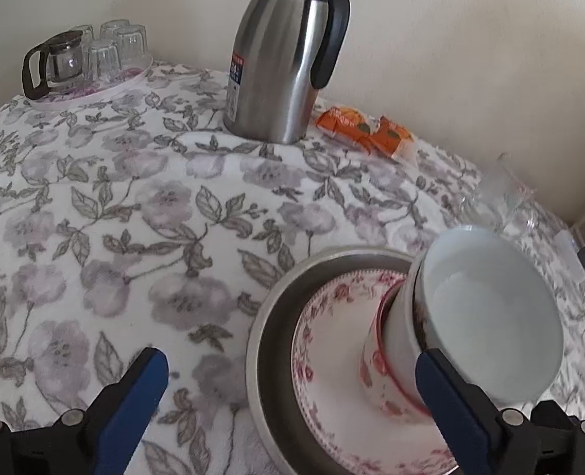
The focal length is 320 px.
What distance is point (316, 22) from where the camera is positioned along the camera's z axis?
31.1cm

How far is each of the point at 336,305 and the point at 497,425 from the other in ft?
0.636

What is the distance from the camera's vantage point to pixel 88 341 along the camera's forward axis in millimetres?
216

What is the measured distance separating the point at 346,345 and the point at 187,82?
520 millimetres

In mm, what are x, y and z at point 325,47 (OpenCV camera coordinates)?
(35, -201, 289)

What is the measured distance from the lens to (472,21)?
1.304 ft

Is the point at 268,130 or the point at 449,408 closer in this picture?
the point at 449,408

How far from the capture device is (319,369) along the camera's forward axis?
21.7 cm

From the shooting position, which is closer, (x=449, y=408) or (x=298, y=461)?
(x=449, y=408)

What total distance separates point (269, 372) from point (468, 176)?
0.527 m

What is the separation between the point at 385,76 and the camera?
0.529 meters

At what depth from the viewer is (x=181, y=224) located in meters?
0.313

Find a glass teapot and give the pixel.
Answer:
(64, 62)

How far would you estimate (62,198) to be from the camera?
29.6 centimetres

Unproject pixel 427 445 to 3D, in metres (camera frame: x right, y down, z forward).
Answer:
(0.105, 0.156, 0.186)

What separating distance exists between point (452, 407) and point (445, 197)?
428 millimetres

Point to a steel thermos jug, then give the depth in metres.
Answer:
[285, 48], 0.329 metres

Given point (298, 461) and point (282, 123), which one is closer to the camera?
point (298, 461)

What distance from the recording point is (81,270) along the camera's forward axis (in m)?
0.253
